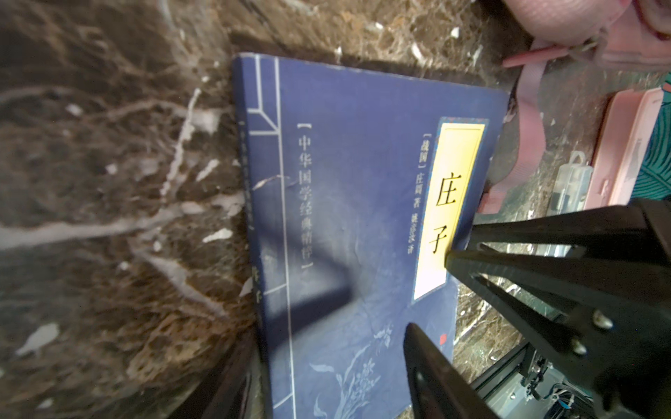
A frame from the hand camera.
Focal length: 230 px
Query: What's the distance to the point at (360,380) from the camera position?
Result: roughly 4.9 inches
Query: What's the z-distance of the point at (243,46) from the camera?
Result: roughly 2.8 inches
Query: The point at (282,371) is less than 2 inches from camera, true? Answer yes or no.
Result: no
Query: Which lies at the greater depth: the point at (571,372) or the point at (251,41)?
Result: the point at (571,372)
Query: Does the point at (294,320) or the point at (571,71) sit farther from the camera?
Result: the point at (571,71)
